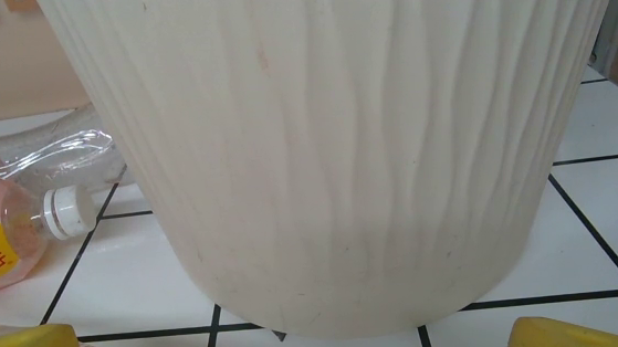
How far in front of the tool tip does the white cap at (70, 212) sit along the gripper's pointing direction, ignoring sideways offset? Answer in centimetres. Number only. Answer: 14.7
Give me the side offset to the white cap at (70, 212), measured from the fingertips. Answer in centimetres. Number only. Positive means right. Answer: -12.4
